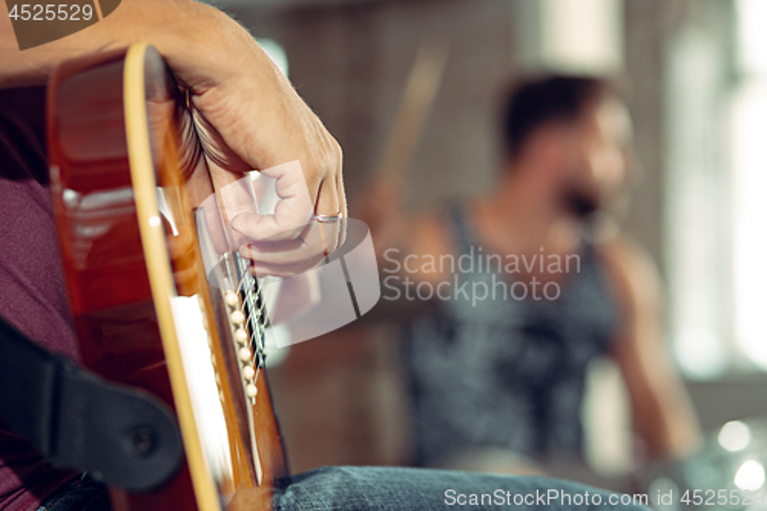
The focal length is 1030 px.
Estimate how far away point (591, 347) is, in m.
1.899
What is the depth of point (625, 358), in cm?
195.9
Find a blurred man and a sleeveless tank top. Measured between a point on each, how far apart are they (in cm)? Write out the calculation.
Blurred man: at (534, 295), depth ~ 192.9 cm
Sleeveless tank top: at (506, 356), depth ~ 185.4 cm
Gap in the image plane ~ 12.3 cm
Depth gap = 192.9 - 185.4 = 7.5 cm
Total distance = sqrt(gap in the image plane**2 + depth gap**2) = sqrt(12.3**2 + 7.5**2) = 14.4 cm
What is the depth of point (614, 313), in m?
1.935
